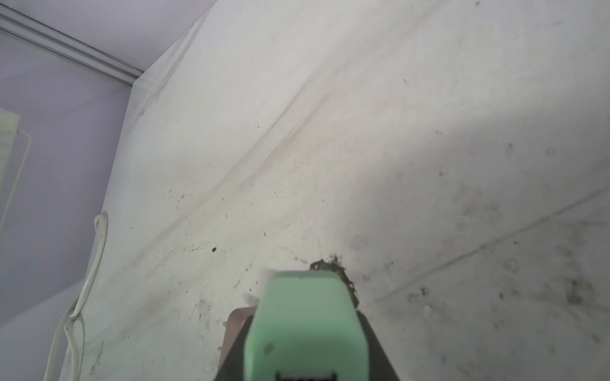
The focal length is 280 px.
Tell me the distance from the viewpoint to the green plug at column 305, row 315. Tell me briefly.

I'd say 2.7in.

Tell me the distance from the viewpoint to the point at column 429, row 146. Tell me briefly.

I'd say 4.8in.

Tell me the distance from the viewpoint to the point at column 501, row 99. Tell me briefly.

I'd say 4.2in.

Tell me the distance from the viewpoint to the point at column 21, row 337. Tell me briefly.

I'd say 18.5in.

